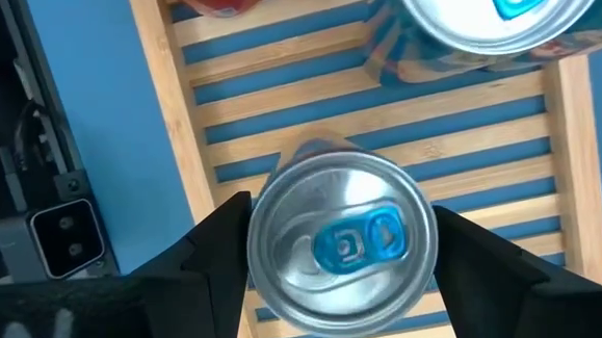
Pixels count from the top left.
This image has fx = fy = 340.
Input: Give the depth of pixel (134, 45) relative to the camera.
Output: Close to 23.3 centimeters.
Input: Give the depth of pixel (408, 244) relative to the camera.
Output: Close to 9.0 centimeters.
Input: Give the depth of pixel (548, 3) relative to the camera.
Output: Close to 7.4 centimeters.
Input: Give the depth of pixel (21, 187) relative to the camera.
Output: Close to 22.2 centimeters.
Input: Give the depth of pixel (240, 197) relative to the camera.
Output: Close to 10.0 centimeters.
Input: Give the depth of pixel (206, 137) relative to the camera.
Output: Close to 23.5 centimeters.
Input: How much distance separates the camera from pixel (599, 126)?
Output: Maybe 20.5 centimeters.
